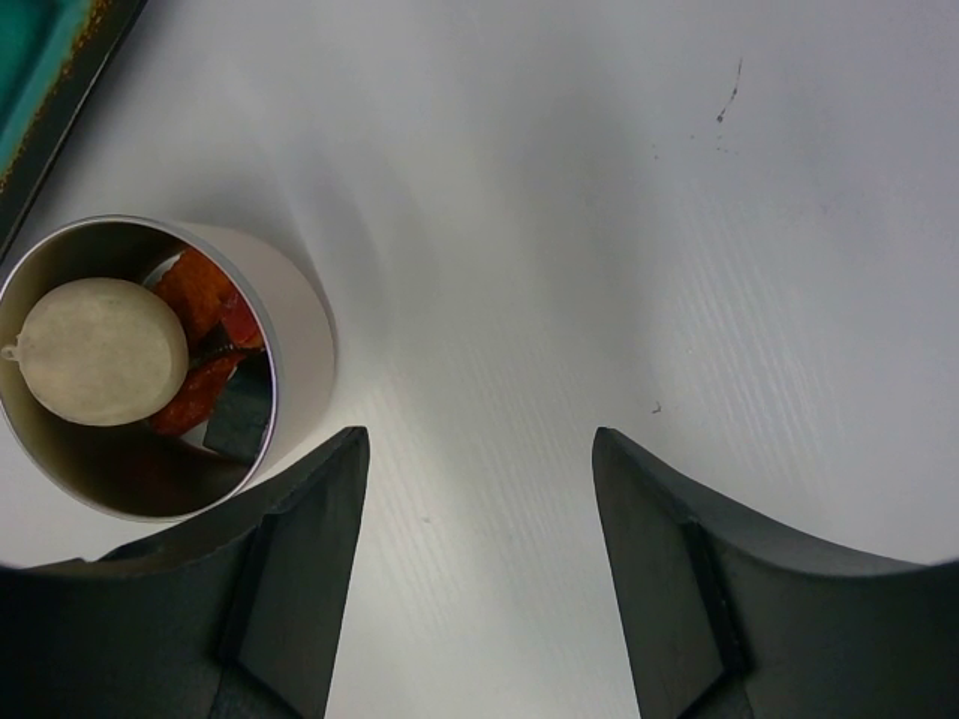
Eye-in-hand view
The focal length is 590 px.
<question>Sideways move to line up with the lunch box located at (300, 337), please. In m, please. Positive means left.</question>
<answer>0.07</answer>
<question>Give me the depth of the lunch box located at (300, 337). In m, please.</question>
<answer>0.23</answer>
